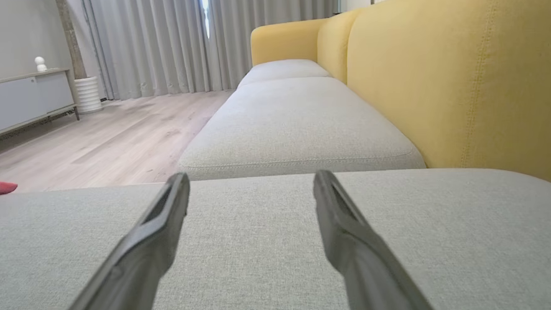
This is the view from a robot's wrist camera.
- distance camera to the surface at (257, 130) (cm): 77.0
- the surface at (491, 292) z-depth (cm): 25.3
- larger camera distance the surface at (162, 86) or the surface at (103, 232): surface at (162, 86)
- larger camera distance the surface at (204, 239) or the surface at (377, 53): surface at (377, 53)
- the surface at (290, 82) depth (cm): 145.6
